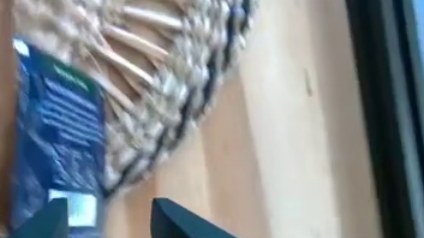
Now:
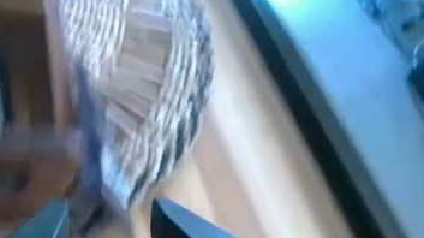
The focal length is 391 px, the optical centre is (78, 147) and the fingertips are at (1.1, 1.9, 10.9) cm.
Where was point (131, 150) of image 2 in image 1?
[121, 130]
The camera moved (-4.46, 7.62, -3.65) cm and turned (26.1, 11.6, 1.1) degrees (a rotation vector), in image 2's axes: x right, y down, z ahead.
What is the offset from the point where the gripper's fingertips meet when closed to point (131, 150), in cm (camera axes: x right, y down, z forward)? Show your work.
In image 1: (121, 130)
Lens distortion: small
With the camera's turn undone = (121, 130) rotated by (-26.1, -11.6, -1.1) degrees = (42, 318)
Shift in y = 318 − 150 = 168 px
Pixels from centre = 318 − 147 = 171 px
Depth = (focal length × move down − pixels from centre × move ahead) ÷ shift = (391 × 7.62 − 171 × (-3.65)) ÷ 168 = (2979.42 − (-624.15)) ÷ 168 = 3603.57 ÷ 168 = 21.4 cm
Right of the camera = (x − centre x) × depth ÷ focal length = (131 − 78) × 21.4 ÷ 391 = 2.9 cm
Down from the camera = (y − centre y) × depth ÷ focal length = (150 − 147) × 21.4 ÷ 391 = 0.2 cm
From the fingertips = (right, down, depth) − fingertips = (2.9, 0.2, 21.4) − (1.1, 1.9, 10.9) = (1.8, -1.7, 10.5) cm
Between the fingers? no
